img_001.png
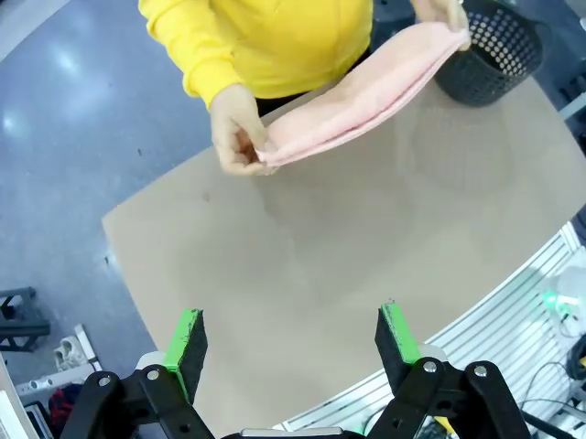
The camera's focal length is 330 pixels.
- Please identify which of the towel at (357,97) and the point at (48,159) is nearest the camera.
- The towel at (357,97) is nearer the lens.
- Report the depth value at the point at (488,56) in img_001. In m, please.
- That's 0.694 m.
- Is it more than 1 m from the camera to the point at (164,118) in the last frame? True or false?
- true
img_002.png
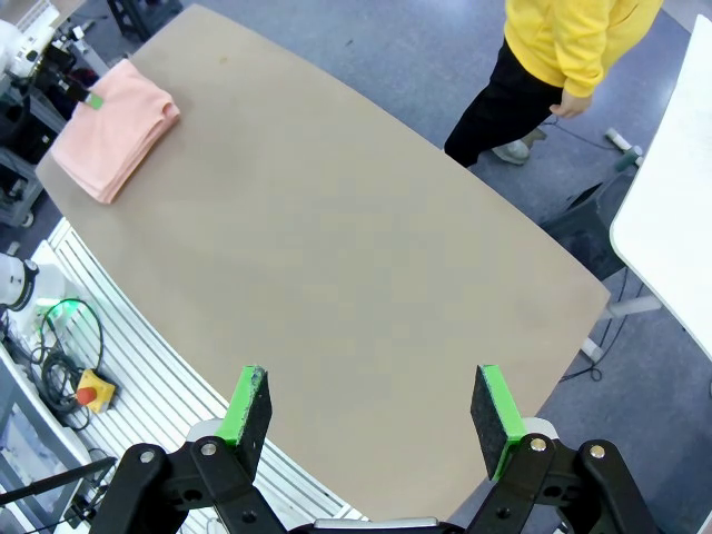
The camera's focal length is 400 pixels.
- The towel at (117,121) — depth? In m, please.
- Roughly 0.698 m from the viewpoint.
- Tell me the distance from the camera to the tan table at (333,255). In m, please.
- It's about 0.696 m away.
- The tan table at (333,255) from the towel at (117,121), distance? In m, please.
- Somewhere around 0.542 m.
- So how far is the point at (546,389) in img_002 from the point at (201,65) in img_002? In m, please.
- Estimated: 0.978 m.
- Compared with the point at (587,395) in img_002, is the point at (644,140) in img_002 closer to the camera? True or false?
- false
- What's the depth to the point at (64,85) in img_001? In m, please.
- Somewhere near 1.839 m.
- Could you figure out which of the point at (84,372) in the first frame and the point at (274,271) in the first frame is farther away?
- Probably the point at (84,372) in the first frame.
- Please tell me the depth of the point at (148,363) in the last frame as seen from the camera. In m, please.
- Looks like 0.813 m.
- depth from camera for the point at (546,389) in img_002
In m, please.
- Looks like 0.644 m.
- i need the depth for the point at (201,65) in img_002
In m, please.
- The point at (201,65) in img_002 sits about 0.784 m away.
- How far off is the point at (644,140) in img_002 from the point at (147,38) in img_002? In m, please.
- The distance is about 2.820 m.
